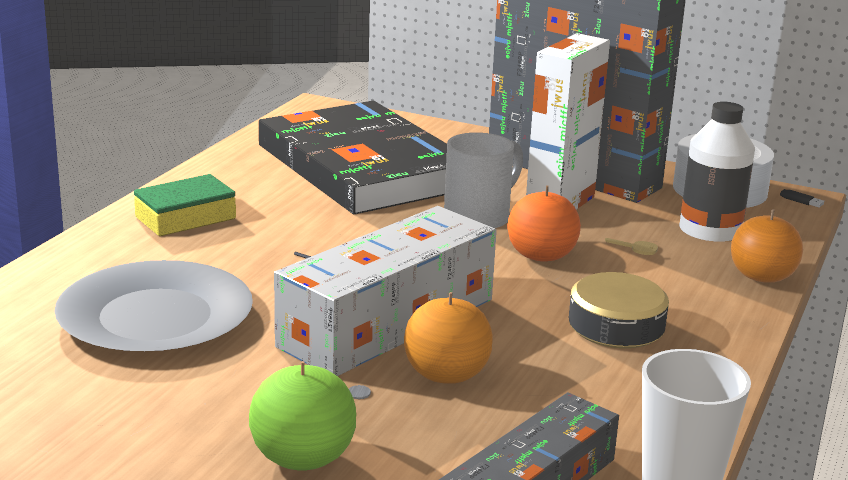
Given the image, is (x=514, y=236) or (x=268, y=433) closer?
(x=268, y=433)

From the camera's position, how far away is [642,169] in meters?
1.41

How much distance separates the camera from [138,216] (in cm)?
133.3

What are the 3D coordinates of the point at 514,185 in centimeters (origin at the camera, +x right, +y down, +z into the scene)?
(10.0, -6.0, 145.7)

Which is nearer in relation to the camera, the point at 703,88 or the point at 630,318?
the point at 630,318

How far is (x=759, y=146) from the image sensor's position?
1.46 metres

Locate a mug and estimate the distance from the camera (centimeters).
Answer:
(481, 176), 132.2 centimeters

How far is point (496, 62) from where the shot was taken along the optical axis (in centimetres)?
148.1

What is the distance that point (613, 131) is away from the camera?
4.638 ft

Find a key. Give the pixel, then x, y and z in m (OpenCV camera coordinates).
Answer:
[637, 246], at (0.213, 0.006, 1.317)

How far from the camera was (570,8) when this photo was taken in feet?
4.59

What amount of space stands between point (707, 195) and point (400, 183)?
316 mm

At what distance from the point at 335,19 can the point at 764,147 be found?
2601mm

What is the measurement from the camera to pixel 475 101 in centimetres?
185.9

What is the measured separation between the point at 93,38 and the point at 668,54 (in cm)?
273.4

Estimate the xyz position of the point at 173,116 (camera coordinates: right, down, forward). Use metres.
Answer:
(-0.663, -0.327, 3.497)

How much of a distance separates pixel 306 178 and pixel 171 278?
284 millimetres

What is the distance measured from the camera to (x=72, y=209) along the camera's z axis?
293.2cm

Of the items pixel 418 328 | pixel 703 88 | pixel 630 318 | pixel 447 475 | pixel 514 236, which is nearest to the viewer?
pixel 447 475
